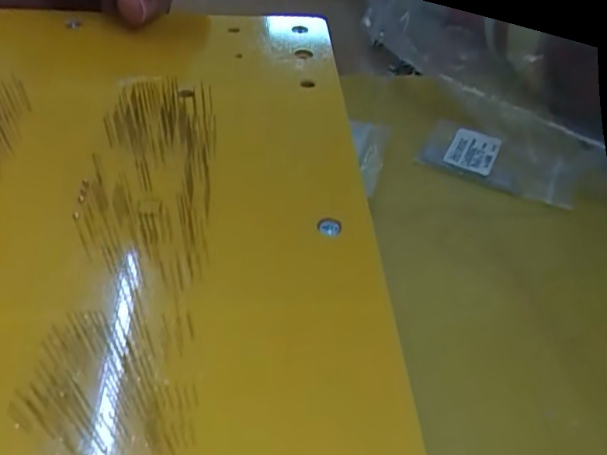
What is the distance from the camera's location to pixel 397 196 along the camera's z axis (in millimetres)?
197

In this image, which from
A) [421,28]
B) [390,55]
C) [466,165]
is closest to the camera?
[466,165]

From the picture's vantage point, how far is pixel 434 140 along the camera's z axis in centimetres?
22.6

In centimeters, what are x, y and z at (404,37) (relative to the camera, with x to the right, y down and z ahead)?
(5.9, -11.2, 28.9)

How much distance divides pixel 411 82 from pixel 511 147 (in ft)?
0.252

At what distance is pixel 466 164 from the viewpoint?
0.216m

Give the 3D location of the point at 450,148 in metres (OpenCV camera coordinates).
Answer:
(0.067, -0.036, 0.223)

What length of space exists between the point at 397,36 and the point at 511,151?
0.368 ft

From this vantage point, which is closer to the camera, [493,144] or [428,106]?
[493,144]

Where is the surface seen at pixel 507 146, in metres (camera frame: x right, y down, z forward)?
(0.093, -0.037, 0.224)

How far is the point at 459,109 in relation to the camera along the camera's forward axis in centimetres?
24.0

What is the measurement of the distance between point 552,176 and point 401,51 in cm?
12.9

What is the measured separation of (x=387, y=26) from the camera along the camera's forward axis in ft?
0.989

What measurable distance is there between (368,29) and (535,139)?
0.139 m

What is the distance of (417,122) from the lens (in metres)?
0.241

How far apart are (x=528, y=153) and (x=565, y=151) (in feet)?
0.057

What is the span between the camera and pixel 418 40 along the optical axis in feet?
0.939

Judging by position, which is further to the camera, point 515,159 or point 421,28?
point 421,28

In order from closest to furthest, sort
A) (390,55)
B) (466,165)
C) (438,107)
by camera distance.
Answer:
1. (466,165)
2. (438,107)
3. (390,55)

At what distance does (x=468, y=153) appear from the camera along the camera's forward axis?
0.222 meters

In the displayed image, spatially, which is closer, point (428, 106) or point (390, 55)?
point (428, 106)

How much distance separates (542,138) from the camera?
22.1cm

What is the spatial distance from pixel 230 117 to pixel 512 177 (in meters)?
0.125
